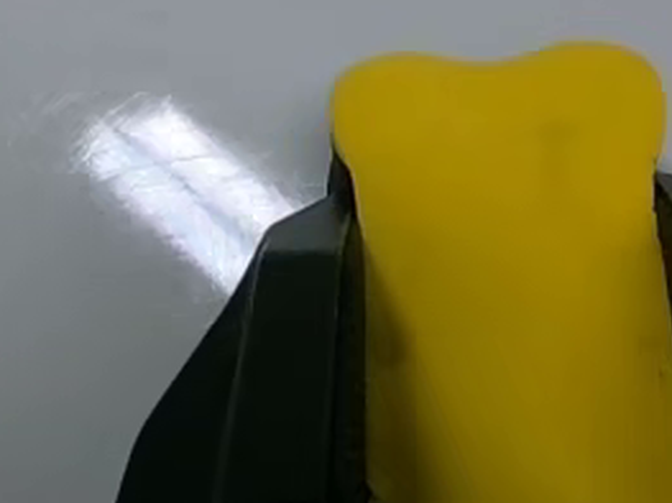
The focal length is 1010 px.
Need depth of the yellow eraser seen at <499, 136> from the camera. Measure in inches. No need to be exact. 4 in
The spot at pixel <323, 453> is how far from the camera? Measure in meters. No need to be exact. 0.07 m
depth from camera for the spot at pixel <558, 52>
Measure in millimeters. 102 mm
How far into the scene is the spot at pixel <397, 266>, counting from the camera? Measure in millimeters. 95 mm
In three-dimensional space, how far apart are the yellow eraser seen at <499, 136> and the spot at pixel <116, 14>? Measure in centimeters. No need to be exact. 6 cm
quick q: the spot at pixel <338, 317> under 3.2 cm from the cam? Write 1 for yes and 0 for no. 0
